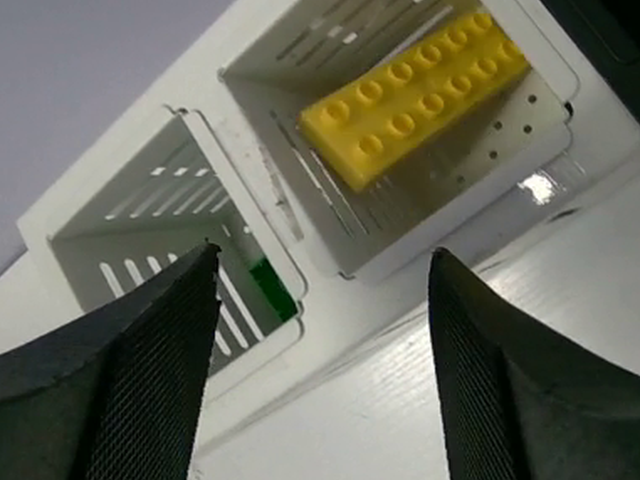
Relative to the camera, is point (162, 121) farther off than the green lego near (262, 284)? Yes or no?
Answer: no
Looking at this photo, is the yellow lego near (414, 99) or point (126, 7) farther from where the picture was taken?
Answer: point (126, 7)
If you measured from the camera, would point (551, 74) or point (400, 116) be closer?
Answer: point (551, 74)
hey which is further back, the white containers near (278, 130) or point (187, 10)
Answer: point (187, 10)
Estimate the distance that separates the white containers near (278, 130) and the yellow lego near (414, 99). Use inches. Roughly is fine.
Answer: 2 inches
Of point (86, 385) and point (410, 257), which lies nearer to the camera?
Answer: point (86, 385)
